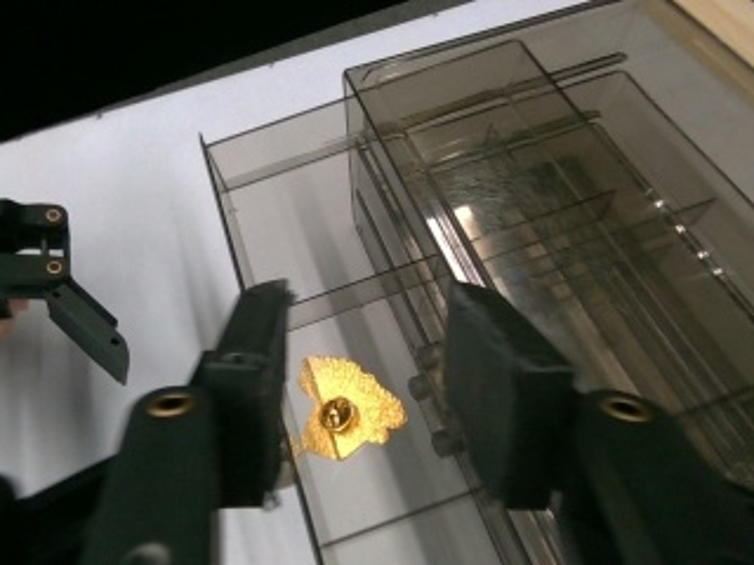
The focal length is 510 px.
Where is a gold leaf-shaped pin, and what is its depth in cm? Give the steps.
Position in the image: (359, 410)
Edge pixels: (352, 361), (352, 453)
Apparent size = 453 - 361 = 92 px
Actual size: about 3.0 cm
Distance = focal length * actual size / apparent size = 510 * 3.0 / 92 = 16.6 cm
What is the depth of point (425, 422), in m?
0.235
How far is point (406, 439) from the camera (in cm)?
23.3
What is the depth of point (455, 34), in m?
0.364
